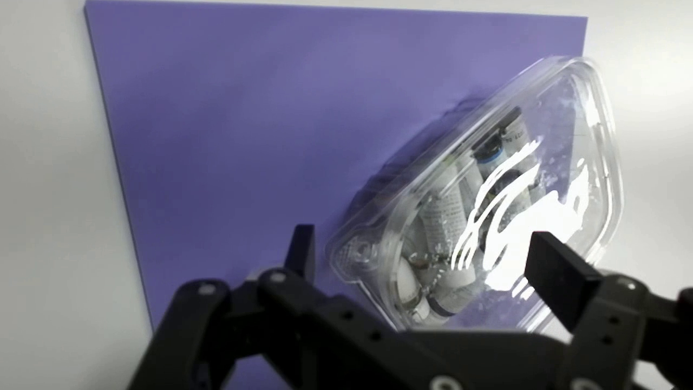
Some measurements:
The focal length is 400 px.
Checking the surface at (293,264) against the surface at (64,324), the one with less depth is the surface at (293,264).
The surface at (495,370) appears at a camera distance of 8.4 centimetres.
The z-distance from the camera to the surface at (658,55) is 35.9 centimetres.
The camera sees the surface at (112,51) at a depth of 16.6 centimetres.
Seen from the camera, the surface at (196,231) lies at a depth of 20.1 centimetres.
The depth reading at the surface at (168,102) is 18.1 centimetres.
